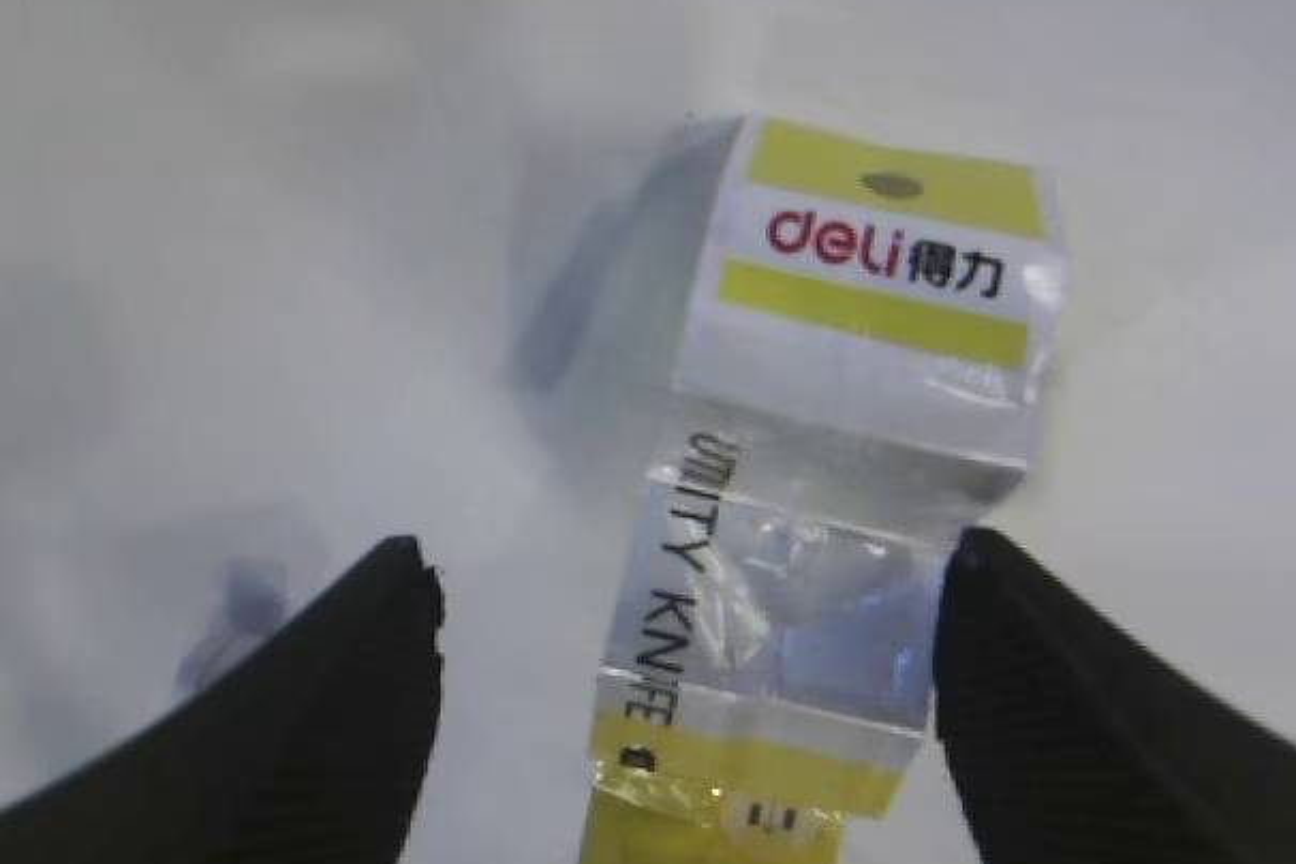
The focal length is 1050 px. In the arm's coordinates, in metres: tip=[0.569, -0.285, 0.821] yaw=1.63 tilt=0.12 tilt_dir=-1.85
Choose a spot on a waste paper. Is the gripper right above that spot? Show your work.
Waste paper: at (824, 490)
Going straight down, the gripper lands at: (681, 552)
Offset right in the image ≈ 0.017 m
Offset up in the image ≈ 0.009 m
Image right, in the arm's axes = (cos(yaw), sin(yaw)) = (cos(1.63), sin(1.63)) = (-0.059, 0.998)
Image up, in the arm's axes = (-sin(yaw), cos(yaw)) = (-0.998, -0.059)
Move = offset right × image right + offset up × image up = 0.017 × (-0.059, 0.998) + 0.009 × (-0.998, -0.059) = (-0.010, 0.016) m
Goal = tip + move = (0.569, -0.285) + (-0.010, 0.016) = (0.559, -0.269) m
Length of the move = √((-0.010)² + 0.016²) = 0.019 m
Lined up (within 0.02 m)? 0.019 < 0.02, so yes
